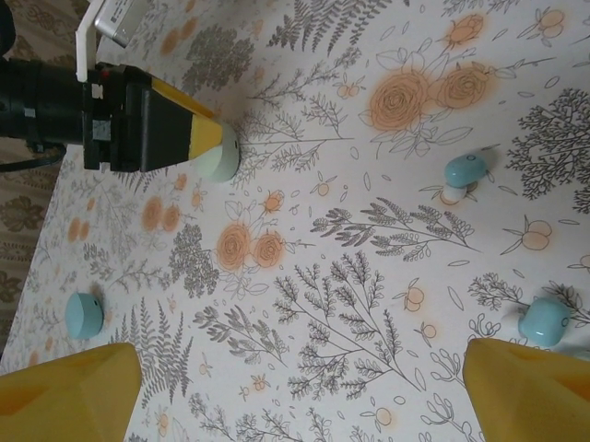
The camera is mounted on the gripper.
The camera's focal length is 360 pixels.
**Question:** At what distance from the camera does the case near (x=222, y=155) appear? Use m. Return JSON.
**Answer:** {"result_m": 0.305}

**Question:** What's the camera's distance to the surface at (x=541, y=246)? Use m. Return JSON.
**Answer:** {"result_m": 0.172}

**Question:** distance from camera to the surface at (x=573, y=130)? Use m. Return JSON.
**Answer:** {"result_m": 0.174}

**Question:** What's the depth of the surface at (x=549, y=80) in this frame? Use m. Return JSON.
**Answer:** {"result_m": 0.185}

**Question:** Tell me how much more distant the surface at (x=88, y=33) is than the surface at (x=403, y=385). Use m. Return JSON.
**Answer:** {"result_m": 0.039}

